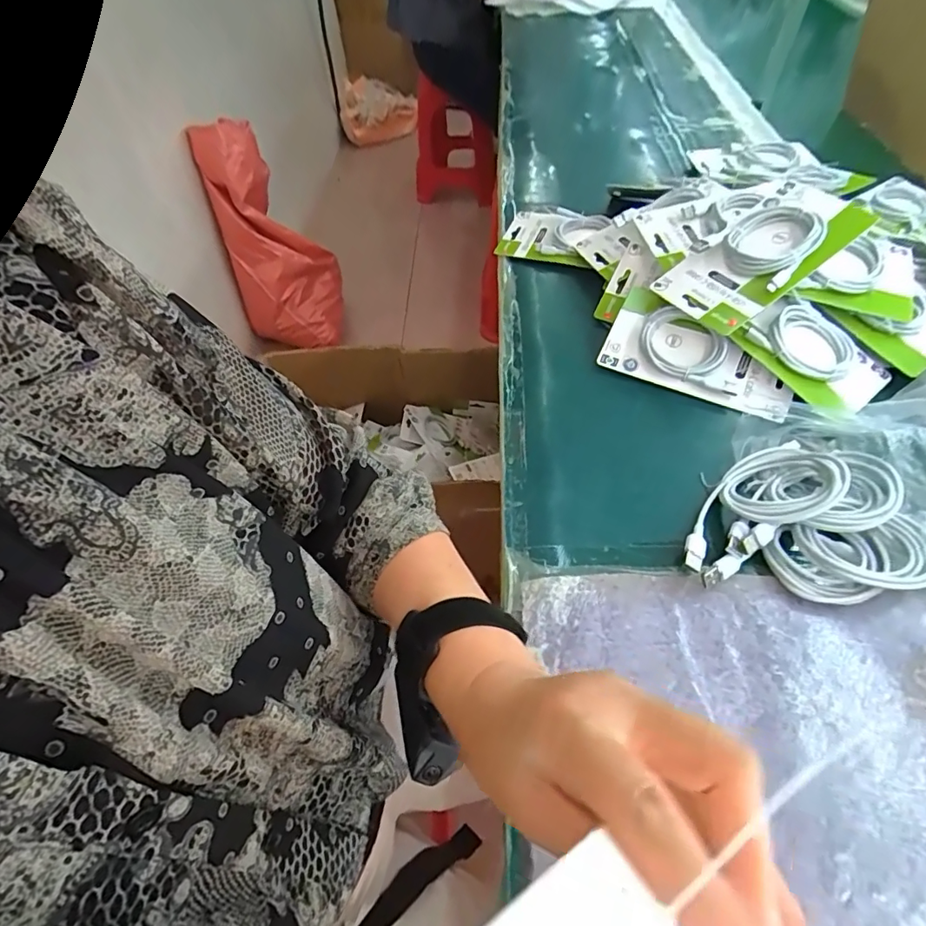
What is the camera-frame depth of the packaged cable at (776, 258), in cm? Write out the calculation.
Edge pixels: (651, 289), (875, 219)
Physical size parallel to the image plane ~ 22.6 cm
Size in the image = sqrt((875 - 651)**2 + (289 - 219)**2) = 235 px
Focal length ~ 510 px
Distance = focal length * physical size / size in the image = 510 * 22.6 / 235 = 49.0 cm
